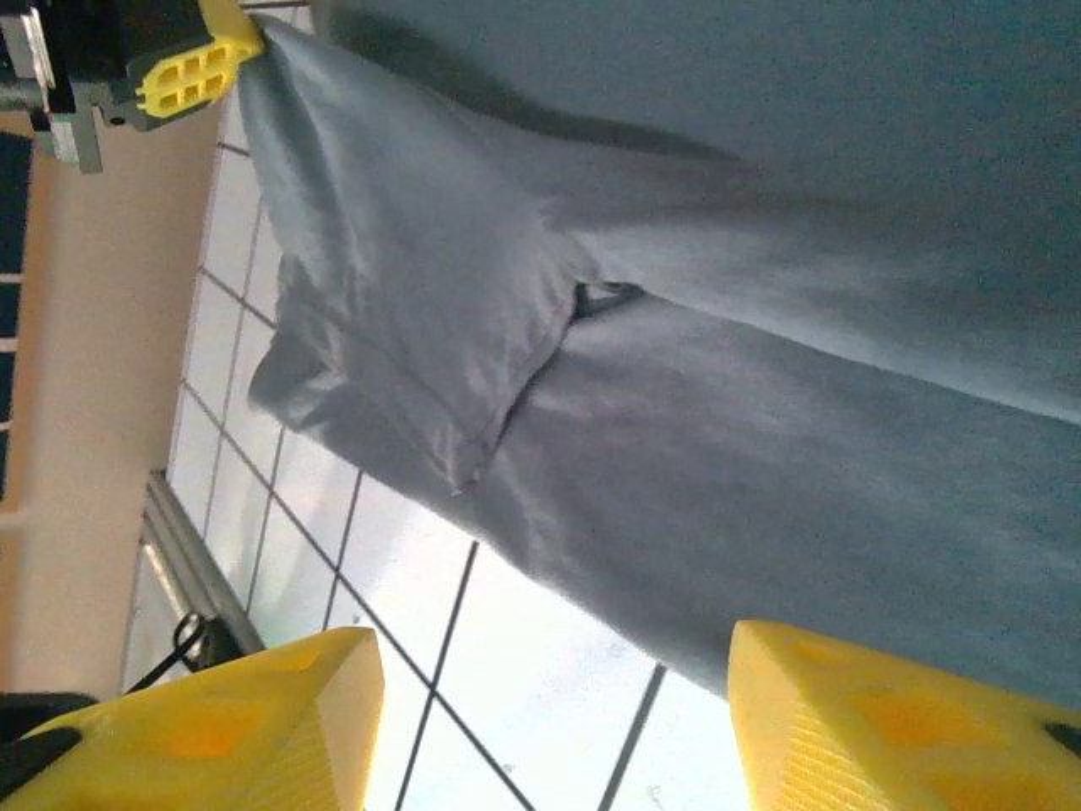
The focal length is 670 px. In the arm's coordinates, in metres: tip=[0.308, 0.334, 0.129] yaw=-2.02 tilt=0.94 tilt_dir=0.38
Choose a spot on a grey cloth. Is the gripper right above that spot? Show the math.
Grey cloth: pixel (820, 435)
Going straight down, the gripper lands at: (862, 574)
Error right in the picture ≈ -0.008 m
Error up in the picture ≈ 0.036 m
Picture right, in the arm's axes = (cos(yaw), sin(yaw)) = (cos(-2.02), sin(-2.02)) = (-0.434, -0.901)
Picture up, in the arm's axes = (-sin(yaw), cos(yaw)) = (0.901, -0.434)
Move = error right * picture right + error up * picture up = -0.008 * (-0.434, -0.901) + 0.036 * (0.901, -0.434) = (0.036, -0.008) m
Target = tip + move = (0.308, 0.334) + (0.036, -0.008) = (0.344, 0.326) m
Distance to move = sqrt(0.036^2 + (-0.008)^2) = 0.037 m
Lined up (within 0.02 m)? 0.037 >= 0.02, so no
